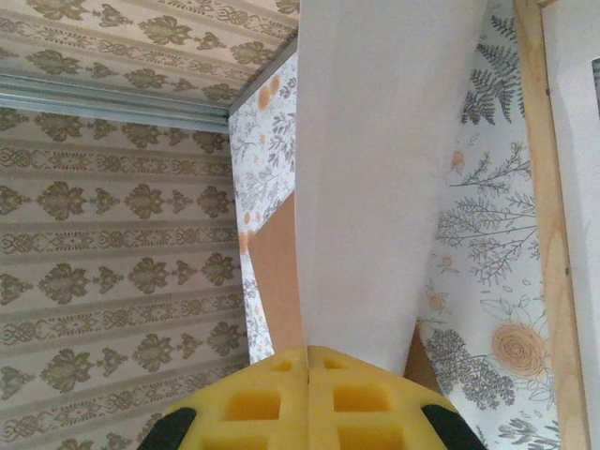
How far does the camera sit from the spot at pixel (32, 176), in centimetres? 60.3cm or so.
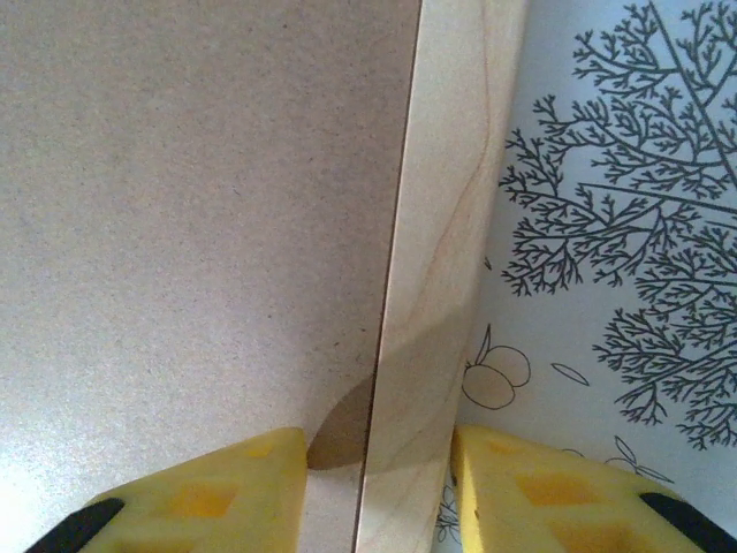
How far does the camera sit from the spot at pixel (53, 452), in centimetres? 14.4cm or so.
